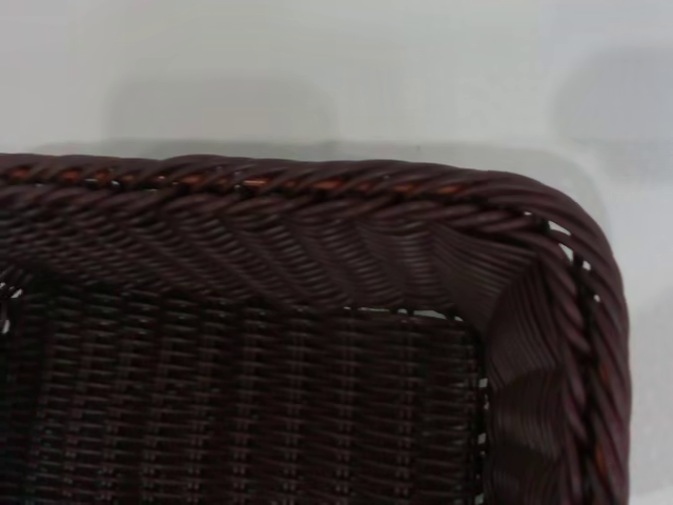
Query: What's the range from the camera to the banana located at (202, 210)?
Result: I can't answer that: there isn't a banana in the photo.
